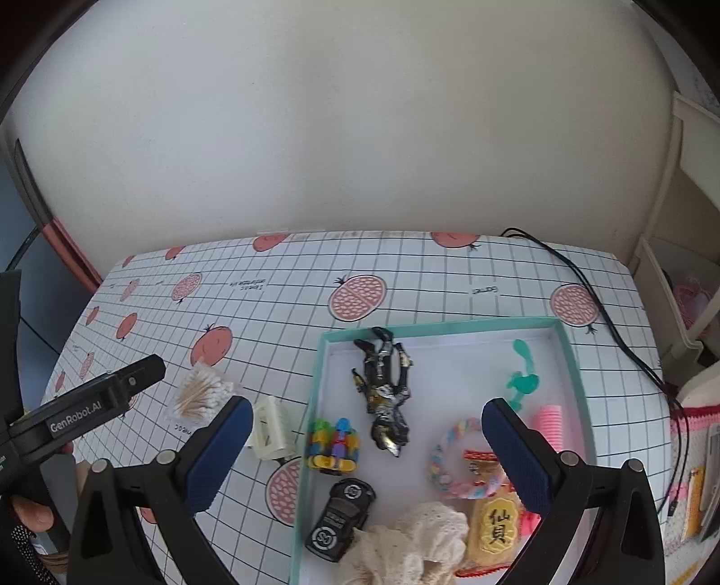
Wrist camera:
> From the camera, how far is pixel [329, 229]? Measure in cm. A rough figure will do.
Depth: 50 centimeters.
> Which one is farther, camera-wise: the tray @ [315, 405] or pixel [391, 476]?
The tray @ [315, 405] is the farther one.
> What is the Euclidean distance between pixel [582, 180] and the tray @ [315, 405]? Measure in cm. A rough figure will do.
Looks like 47 centimeters.
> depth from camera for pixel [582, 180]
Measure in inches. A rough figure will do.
The depth is 11 inches.
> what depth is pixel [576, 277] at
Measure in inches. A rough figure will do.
Around 11 inches.
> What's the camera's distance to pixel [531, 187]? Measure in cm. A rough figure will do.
33 centimeters or so.
